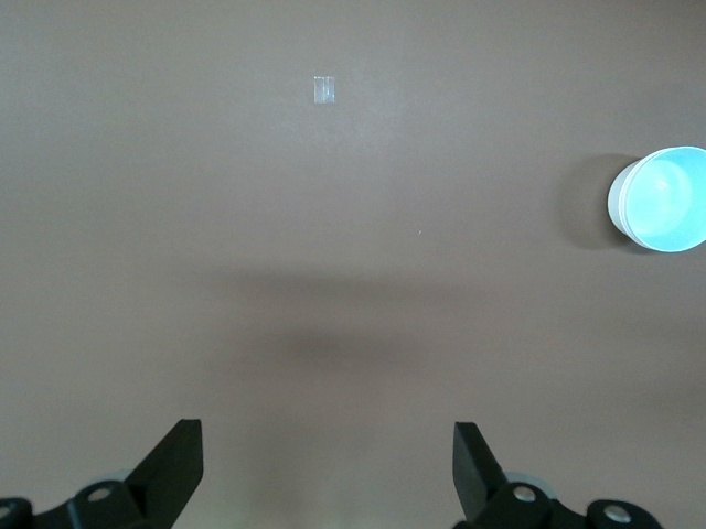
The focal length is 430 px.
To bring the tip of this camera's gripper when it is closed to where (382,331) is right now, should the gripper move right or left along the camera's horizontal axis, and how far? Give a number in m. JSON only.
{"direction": "right", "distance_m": 0.045}

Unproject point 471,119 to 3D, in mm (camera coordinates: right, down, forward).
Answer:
(139, -182, 516)

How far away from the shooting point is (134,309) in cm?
56.4

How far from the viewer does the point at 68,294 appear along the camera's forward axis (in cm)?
56.0

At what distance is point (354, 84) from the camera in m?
0.508

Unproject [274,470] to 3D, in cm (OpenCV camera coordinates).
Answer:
(-11.9, 29.1, 61.6)

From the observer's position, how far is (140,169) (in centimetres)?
52.6

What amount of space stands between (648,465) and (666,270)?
0.955 feet

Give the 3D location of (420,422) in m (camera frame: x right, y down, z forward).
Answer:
(0.091, 0.216, 0.601)

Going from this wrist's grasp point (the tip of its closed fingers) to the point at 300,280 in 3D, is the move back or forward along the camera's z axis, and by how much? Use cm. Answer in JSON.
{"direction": "forward", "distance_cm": 39.3}

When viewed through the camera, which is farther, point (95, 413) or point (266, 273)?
point (95, 413)

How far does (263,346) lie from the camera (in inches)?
22.67

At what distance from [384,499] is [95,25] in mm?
726

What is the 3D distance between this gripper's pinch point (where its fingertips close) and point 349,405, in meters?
0.449

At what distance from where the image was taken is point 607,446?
0.610 metres

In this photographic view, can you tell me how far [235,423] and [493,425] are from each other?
1.196 feet

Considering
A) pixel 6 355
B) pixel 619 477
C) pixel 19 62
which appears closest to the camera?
pixel 19 62

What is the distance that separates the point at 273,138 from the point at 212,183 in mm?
94

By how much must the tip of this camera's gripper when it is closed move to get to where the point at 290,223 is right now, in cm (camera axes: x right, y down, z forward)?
(-7.3, -12.1, 37.7)

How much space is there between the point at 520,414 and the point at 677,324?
24.3cm

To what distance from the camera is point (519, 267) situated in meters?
0.554

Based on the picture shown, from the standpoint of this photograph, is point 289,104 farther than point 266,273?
No

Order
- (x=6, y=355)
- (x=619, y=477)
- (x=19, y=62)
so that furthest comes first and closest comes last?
1. (x=619, y=477)
2. (x=6, y=355)
3. (x=19, y=62)

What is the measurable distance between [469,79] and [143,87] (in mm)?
389

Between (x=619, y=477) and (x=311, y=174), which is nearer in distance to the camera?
(x=311, y=174)

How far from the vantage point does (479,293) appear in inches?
22.12

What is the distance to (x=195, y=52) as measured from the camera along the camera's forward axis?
1.640 feet
